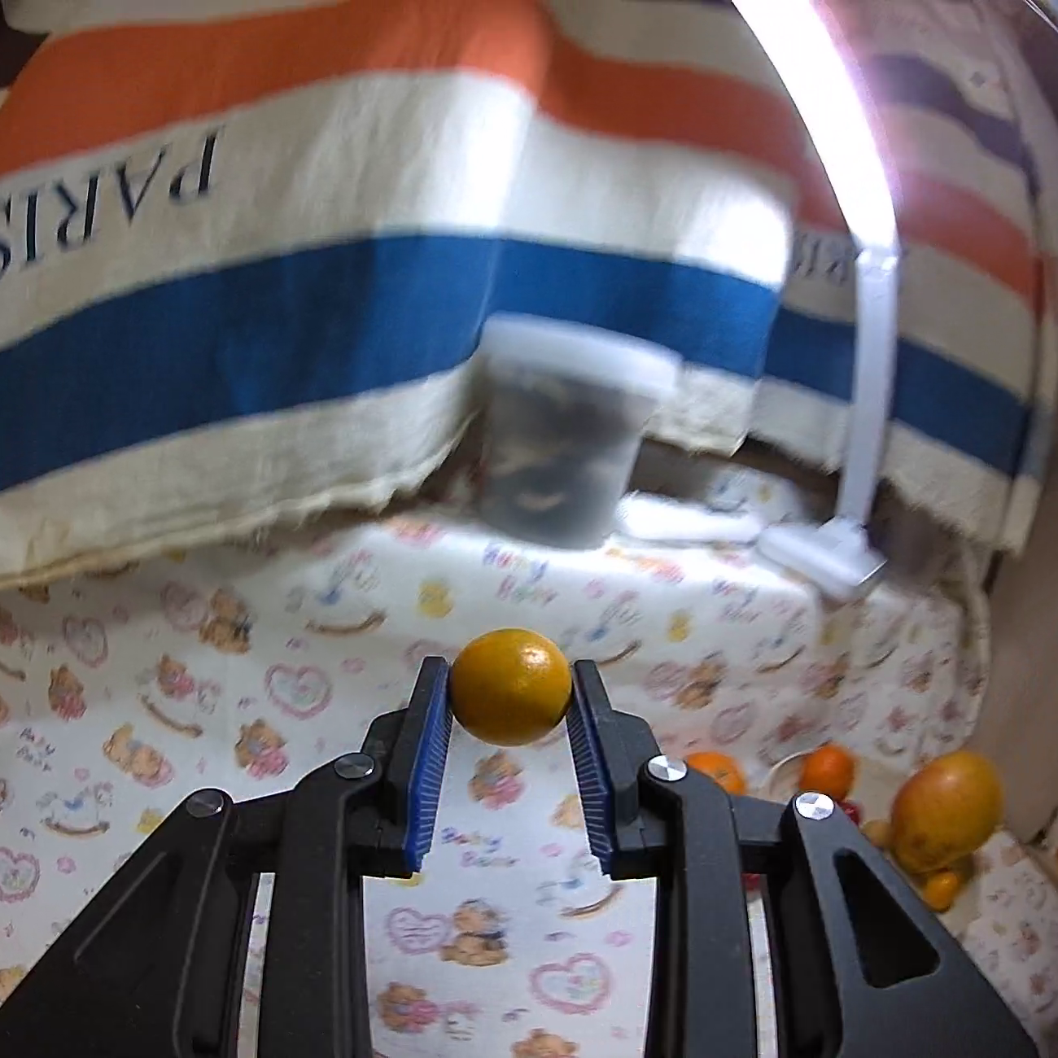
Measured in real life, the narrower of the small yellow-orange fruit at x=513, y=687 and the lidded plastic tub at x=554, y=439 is the small yellow-orange fruit.
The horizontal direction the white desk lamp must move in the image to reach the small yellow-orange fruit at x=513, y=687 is left.
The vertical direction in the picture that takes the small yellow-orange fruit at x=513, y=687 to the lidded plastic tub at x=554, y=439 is up.
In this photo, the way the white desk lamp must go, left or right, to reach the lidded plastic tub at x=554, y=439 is left.
